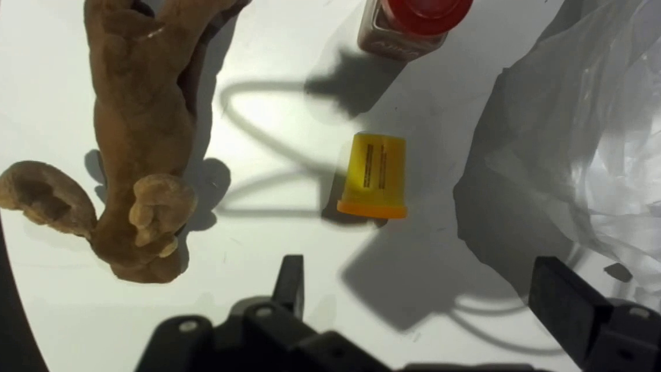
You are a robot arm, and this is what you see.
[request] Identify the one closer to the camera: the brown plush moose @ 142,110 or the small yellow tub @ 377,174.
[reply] brown plush moose
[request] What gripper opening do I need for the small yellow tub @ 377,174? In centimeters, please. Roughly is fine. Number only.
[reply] 4
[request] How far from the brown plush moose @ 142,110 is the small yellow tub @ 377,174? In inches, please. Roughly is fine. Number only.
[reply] 6
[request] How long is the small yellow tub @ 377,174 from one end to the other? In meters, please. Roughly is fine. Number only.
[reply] 0.06
